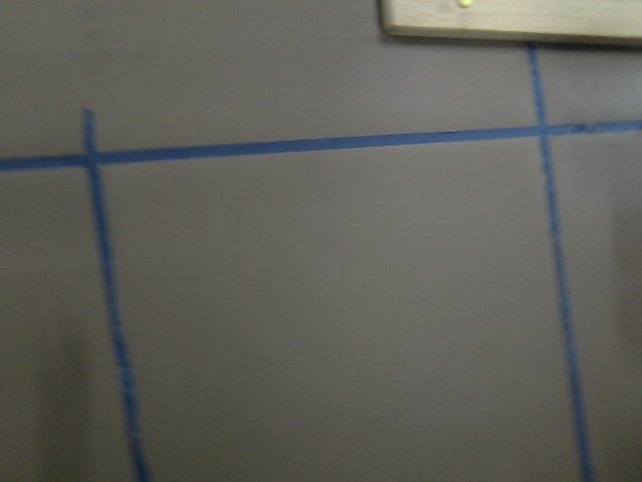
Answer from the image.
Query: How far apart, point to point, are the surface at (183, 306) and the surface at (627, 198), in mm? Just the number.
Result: 446
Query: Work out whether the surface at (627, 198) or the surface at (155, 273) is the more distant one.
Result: surface at (627, 198)
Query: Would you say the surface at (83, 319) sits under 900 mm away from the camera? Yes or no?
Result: yes
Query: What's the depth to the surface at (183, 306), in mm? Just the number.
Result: 376
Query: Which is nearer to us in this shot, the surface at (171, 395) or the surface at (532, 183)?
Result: surface at (171, 395)
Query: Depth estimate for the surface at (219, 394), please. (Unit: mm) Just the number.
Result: 384
